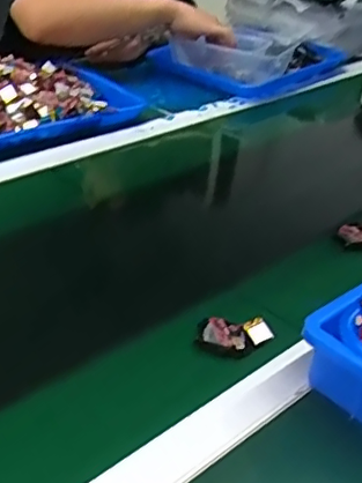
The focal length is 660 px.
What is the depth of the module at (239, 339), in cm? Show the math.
Edge pixels: (197, 336), (274, 337)
Physical span: about 6.8 cm
Span in pixels = sqrt((274 - 197)^2 + (337 - 336)^2) = 77 px
Distance from the camera = focal length * physical span / span in pixels = 660 * 6.8 / 77 = 58.3 cm
